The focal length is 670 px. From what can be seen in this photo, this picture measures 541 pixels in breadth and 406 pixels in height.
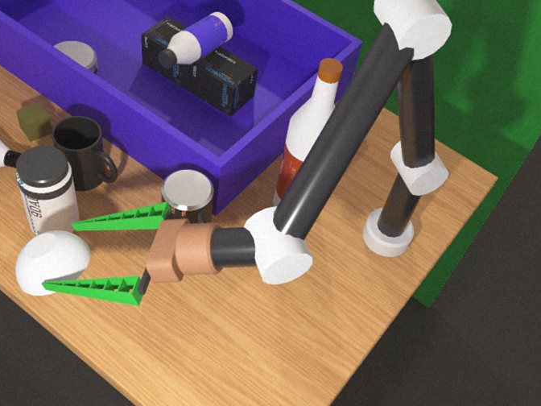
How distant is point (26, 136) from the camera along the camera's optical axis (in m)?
1.122

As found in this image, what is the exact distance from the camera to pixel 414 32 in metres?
0.674

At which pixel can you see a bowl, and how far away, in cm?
(51, 260), 80.1 cm

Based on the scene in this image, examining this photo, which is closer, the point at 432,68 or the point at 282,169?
the point at 432,68

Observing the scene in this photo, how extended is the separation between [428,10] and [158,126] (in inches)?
19.06

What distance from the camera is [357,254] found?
41.87 inches

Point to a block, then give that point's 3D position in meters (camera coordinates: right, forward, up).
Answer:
(34,122), at (-0.379, 1.095, 0.130)

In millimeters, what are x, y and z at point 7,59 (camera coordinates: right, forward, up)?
(-454, 1182, 248)

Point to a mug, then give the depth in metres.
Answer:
(85, 159), 1.016 metres

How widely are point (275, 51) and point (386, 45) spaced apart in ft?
2.174

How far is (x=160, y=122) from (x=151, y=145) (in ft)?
0.186

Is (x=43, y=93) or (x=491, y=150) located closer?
(x=43, y=93)

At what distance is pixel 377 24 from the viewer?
156.8 centimetres

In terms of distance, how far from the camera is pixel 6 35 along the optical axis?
1.131m

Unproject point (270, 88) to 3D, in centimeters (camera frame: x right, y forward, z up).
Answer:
(-0.1, 126.4, 21.5)

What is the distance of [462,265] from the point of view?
2.213m

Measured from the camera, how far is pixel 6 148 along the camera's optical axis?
3.456 ft

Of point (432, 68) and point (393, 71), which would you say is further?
point (432, 68)

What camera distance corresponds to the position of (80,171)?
3.390 ft

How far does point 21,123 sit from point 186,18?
41.4 cm
